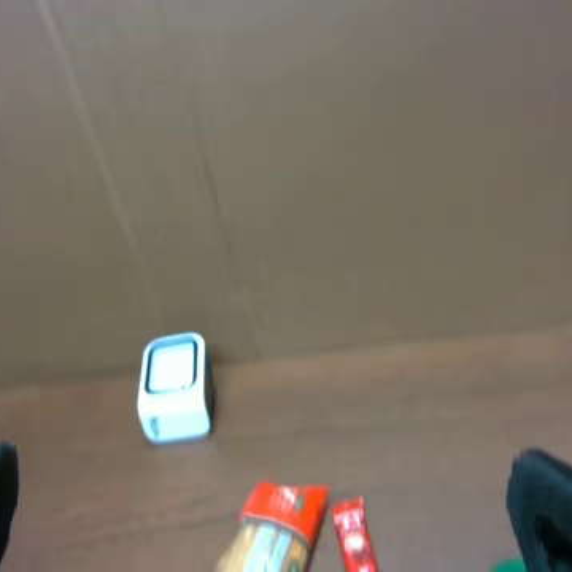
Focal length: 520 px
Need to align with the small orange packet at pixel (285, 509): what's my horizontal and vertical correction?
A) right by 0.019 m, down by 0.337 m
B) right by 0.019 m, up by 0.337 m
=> A
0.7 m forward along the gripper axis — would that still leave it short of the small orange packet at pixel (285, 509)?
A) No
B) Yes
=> A
